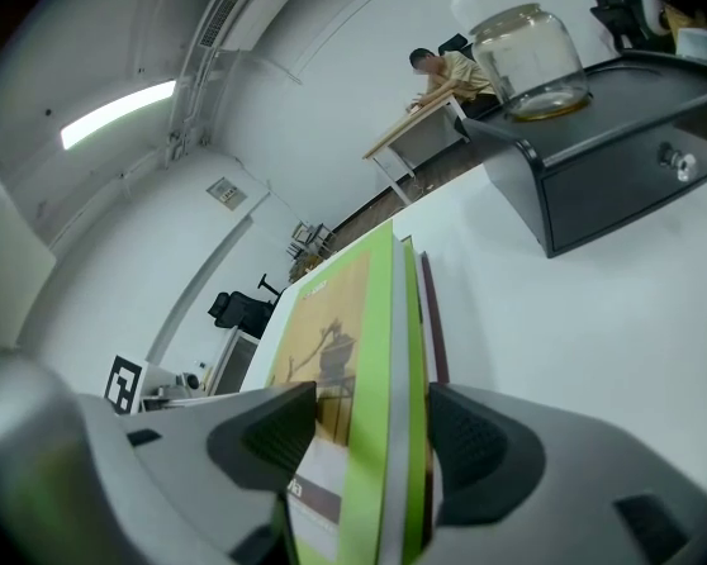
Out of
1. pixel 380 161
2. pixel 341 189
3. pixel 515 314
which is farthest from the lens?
pixel 341 189

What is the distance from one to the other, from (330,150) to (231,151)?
1.875m

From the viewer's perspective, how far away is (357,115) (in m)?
2.093

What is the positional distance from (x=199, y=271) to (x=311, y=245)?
1.869m

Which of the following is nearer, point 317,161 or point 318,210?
point 317,161

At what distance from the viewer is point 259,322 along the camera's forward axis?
2.156 metres

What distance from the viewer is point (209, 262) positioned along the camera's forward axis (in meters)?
2.330

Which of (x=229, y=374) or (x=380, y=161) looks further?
(x=380, y=161)

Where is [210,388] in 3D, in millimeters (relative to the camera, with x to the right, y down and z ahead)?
(-1177, 847, 1243)

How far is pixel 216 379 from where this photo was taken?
4.245 ft

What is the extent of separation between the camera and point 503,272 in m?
0.123

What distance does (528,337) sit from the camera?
0.286 feet

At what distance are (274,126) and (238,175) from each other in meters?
1.087

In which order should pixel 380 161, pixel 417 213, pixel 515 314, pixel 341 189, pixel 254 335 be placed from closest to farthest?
1. pixel 515 314
2. pixel 417 213
3. pixel 254 335
4. pixel 380 161
5. pixel 341 189

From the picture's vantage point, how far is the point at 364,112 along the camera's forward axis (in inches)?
80.19

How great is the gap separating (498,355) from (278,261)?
10.837 ft

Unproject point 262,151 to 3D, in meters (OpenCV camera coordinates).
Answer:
(-1.535, -2.181, 2.693)

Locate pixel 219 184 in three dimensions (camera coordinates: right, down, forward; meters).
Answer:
(-2.200, -1.603, 2.608)

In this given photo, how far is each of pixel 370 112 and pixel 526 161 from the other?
2931mm

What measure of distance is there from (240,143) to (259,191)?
914 millimetres

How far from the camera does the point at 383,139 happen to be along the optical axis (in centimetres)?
149.9

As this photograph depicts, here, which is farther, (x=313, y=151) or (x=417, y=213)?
(x=313, y=151)

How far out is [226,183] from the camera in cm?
269.6
